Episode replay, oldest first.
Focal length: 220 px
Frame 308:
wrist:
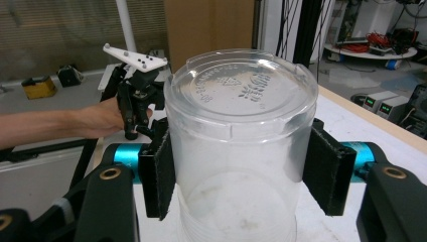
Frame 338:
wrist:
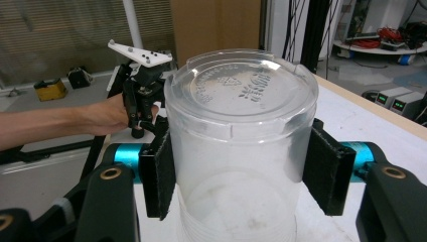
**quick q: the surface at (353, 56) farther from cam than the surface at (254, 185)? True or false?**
true

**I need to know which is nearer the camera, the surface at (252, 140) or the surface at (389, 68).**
the surface at (252, 140)

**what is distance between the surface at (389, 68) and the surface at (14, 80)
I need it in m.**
about 3.50 m

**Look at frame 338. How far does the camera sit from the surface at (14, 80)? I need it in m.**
about 1.85 m

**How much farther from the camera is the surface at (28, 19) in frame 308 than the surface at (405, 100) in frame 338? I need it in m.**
0.27 m

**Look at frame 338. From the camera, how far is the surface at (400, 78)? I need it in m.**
about 1.99 m

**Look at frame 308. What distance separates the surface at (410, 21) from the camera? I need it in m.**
about 2.64 m

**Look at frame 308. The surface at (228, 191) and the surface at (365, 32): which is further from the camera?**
the surface at (365, 32)

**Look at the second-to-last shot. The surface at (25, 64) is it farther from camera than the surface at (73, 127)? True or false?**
true

